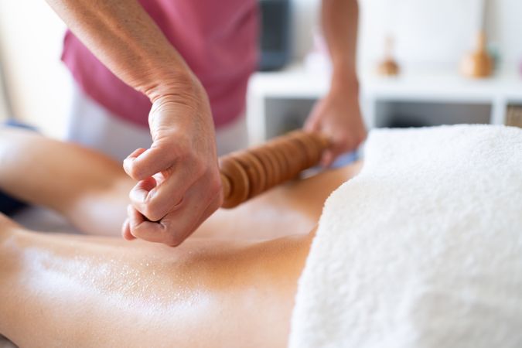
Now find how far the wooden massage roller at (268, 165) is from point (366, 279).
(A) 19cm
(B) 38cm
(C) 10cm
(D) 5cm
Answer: (B) 38cm
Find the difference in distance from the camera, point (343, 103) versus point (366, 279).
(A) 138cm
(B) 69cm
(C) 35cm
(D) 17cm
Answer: (B) 69cm
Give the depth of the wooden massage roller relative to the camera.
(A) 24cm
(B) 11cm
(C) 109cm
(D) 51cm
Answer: (C) 109cm
